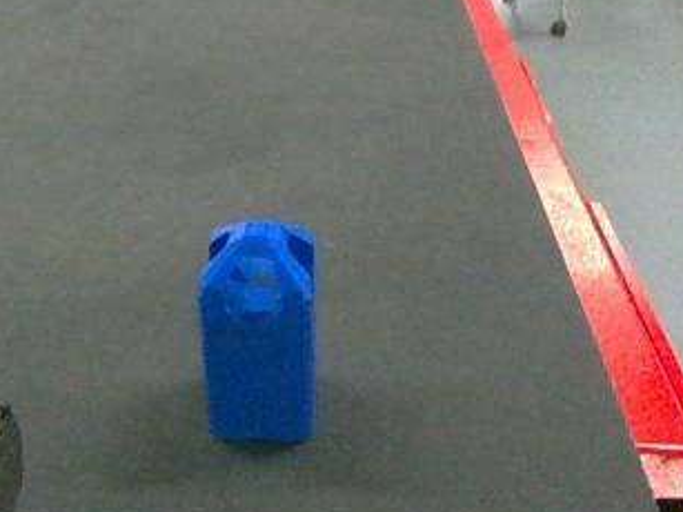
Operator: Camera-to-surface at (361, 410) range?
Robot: 42.1 cm.
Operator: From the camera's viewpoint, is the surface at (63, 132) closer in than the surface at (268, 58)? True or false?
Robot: True.
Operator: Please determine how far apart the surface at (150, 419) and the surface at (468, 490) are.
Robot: 14.6 cm.
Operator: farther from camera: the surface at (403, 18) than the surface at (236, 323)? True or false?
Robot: True.
